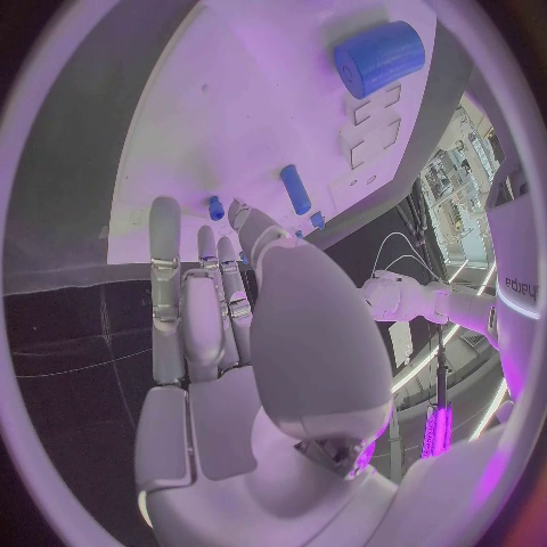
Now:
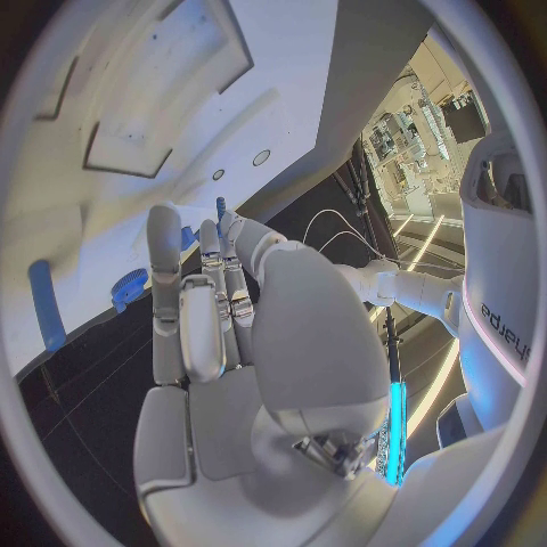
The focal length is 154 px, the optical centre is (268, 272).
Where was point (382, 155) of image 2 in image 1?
[438, 194]
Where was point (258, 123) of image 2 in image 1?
[377, 160]
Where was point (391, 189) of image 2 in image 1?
[447, 231]
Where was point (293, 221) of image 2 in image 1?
[360, 245]
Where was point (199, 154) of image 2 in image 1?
[355, 167]
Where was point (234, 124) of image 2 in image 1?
[371, 158]
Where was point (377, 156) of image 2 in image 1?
[433, 195]
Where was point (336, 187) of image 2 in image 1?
[398, 219]
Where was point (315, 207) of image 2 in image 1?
[379, 235]
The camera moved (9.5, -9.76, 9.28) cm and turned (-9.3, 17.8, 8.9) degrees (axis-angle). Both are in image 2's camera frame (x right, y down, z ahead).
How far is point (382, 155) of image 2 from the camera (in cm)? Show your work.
Match in image 1: (438, 194)
Lens distortion: too large to triangulate
Estimated depth ≈ 253.4 cm
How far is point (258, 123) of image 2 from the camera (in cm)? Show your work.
Match in image 1: (377, 160)
Lens distortion: too large to triangulate
Estimated depth ≈ 10.2 cm
